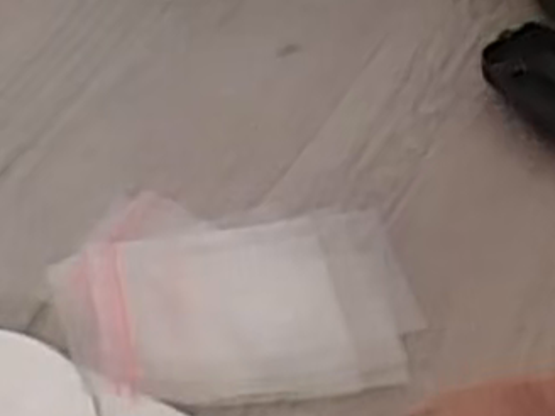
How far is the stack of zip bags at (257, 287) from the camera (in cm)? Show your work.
Edge pixels: (49, 289), (422, 321)
Real size ~ 18.0 cm
Size in the image = sqrt((422 - 49)**2 + (321 - 289)**2) = 374 px
Focal length ~ 1200 px
Distance = focal length * real size / size in the image = 1200 * 18.0 / 374 = 57.8 cm
